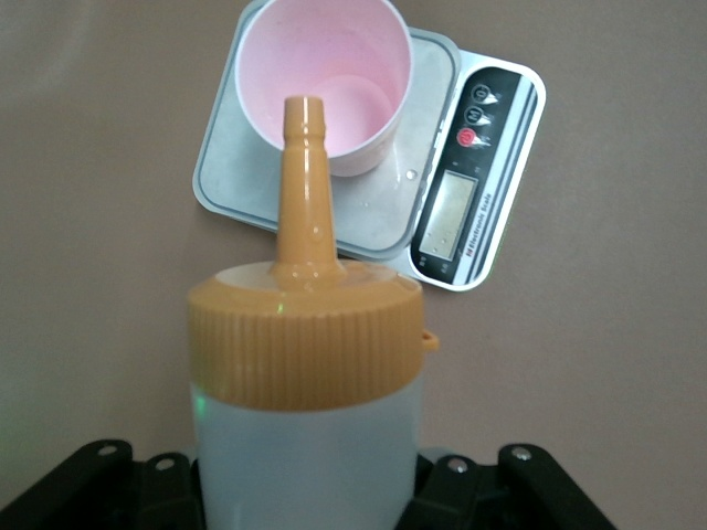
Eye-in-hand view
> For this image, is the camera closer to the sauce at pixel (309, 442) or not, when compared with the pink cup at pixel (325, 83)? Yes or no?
Yes
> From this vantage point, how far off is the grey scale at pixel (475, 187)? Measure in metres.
Approx. 0.270m
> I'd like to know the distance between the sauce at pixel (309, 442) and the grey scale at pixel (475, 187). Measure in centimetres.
Approx. 22.5cm
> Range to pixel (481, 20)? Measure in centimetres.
Approx. 28.9cm
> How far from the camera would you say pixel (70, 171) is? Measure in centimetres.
Approx. 32.6cm
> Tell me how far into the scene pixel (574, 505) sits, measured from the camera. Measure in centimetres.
Approx. 8.5cm
